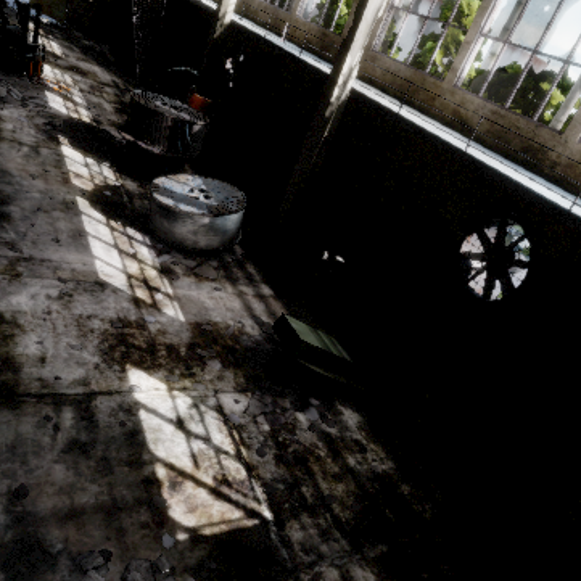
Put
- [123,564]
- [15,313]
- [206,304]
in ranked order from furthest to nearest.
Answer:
[206,304], [15,313], [123,564]

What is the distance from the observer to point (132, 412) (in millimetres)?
6709

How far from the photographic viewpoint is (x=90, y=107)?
58.8 ft

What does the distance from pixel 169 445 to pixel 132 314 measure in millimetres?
2825

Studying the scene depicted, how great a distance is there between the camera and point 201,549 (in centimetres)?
537

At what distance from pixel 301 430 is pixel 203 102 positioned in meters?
12.1

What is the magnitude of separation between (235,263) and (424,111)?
7.07 metres

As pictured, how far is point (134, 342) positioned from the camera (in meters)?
7.97

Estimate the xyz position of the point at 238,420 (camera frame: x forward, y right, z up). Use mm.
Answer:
(7231, -723, -1858)

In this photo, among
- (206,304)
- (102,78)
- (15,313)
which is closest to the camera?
(15,313)

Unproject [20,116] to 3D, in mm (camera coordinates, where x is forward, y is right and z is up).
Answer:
(14632, -7364, 4702)

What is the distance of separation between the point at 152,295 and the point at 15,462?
13.7ft

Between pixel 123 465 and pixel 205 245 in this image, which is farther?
pixel 205 245

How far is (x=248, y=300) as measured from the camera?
10380 millimetres

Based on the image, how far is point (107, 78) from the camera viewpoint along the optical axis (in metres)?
22.4

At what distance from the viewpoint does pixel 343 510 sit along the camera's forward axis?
6.49 metres

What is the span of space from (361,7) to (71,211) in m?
7.90

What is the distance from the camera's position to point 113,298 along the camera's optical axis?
8.77 metres

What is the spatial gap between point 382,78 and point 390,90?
2.16ft

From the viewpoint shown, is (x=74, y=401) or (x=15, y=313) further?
(x=15, y=313)

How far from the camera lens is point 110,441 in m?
6.19

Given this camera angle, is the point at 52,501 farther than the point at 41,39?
No

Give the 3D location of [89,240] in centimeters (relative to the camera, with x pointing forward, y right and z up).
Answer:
(1016, -387, 93)
